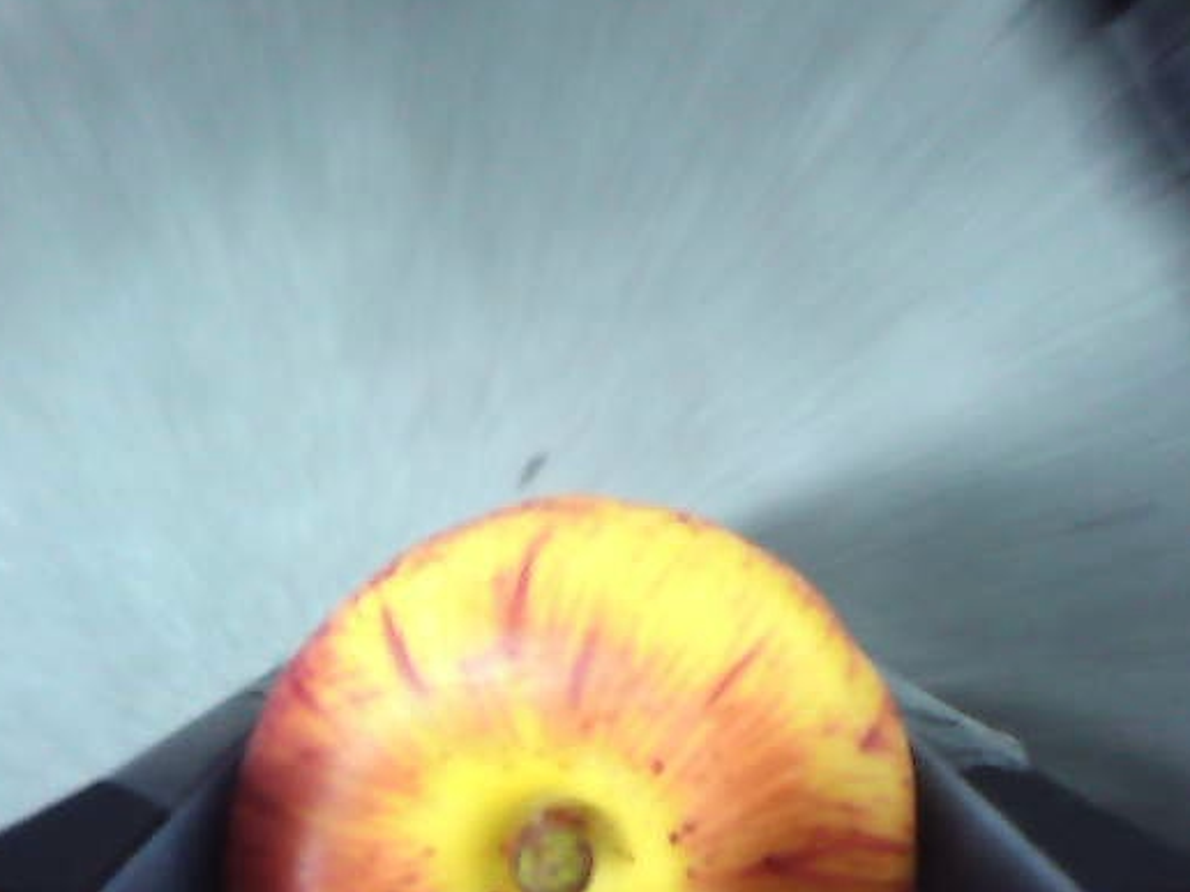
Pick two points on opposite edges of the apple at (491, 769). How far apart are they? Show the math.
Physical size ≈ 5.8 cm
Edge pixels: (245, 769), (912, 769)
Size in pixels = 912 - 245 = 667 px
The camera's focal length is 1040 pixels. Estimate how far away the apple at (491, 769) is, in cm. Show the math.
Depth = focal length · physical size / size in pixels = 1040 · 5.8 / 667 = 9.0 cm
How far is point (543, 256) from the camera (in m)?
0.22
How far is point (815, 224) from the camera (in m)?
0.22
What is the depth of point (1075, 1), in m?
0.22
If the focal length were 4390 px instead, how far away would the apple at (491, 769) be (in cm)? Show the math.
Depth = focal length · physical size / size in pixels = 4390 · 5.8 / 667 = 38.2 cm
